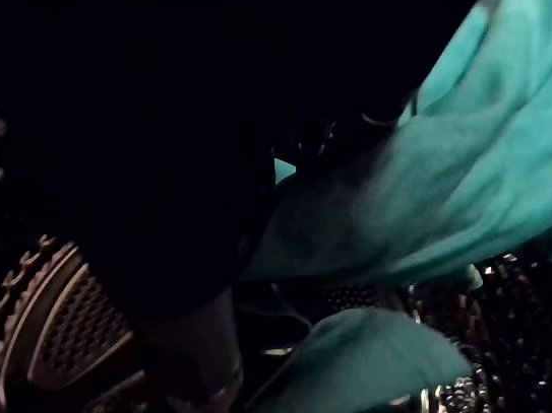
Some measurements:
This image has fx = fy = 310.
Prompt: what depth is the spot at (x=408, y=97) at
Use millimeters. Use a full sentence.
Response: The spot at (x=408, y=97) lies at roughly 77 millimeters from the camera.

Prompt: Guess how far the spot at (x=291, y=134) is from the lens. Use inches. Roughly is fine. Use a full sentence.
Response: The distance between the lens and the spot at (x=291, y=134) is 4 inches.

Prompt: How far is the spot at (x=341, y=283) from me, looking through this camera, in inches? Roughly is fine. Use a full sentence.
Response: The range from the camera to the spot at (x=341, y=283) is 4 inches.

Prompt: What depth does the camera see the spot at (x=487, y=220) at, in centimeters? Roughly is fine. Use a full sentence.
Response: From where the picture was taken, the spot at (x=487, y=220) is about 10 centimeters away.

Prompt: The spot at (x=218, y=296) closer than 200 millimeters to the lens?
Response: yes

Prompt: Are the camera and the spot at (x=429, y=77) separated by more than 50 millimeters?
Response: yes

